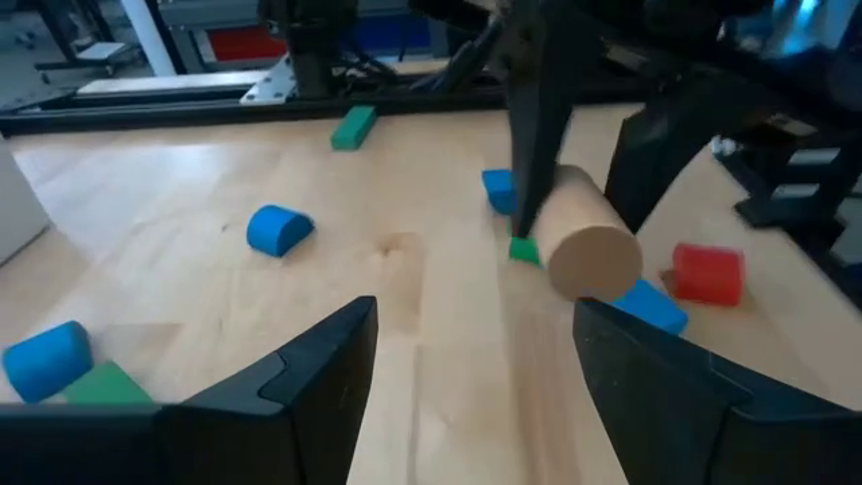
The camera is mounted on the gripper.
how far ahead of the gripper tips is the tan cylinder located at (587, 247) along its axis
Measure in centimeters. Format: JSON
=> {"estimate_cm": 2.8}
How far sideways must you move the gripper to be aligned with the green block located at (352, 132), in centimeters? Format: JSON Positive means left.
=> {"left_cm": 8.8}
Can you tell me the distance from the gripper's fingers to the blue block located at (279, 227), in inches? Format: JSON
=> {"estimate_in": 8.4}
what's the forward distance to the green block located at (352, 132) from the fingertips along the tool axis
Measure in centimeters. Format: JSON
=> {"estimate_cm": 32.4}
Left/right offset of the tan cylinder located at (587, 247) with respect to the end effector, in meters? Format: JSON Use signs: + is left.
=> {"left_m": -0.036}
